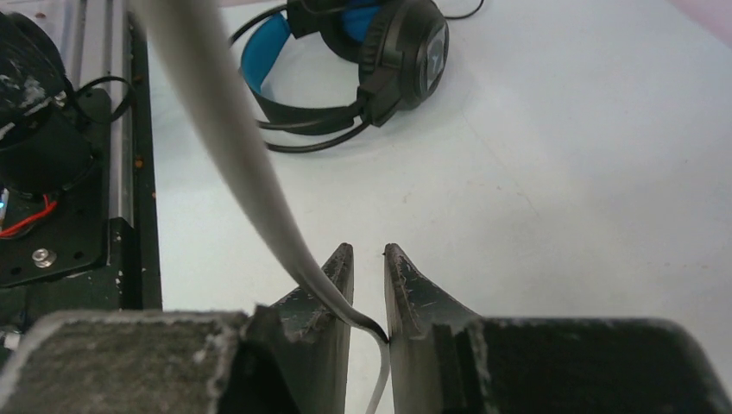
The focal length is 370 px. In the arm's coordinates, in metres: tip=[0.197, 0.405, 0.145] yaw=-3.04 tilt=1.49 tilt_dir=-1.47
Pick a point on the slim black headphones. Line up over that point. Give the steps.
Slim black headphones: pixel (389, 36)
Spot straight below the gripper: (361, 342)
Error right in the image ≈ 0.019 m
Error up in the image ≈ 0.225 m
Image right, in the arm's axes = (cos(yaw), sin(yaw)) = (cos(-3.04), sin(-3.04)) = (-0.995, -0.101)
Image up, in the arm's axes = (-sin(yaw), cos(yaw)) = (0.101, -0.995)
Move = error right × image right + error up × image up = 0.019 × (-0.995, -0.101) + 0.225 × (0.101, -0.995) = (0.004, -0.226) m
New position = tip + move = (0.197, 0.405) + (0.004, -0.226) = (0.201, 0.179) m
Distance to move = √(0.004² + (-0.226)²) = 0.226 m
Lined up to begin with (within 0.02 m)? 0.226 ≥ 0.02, so no
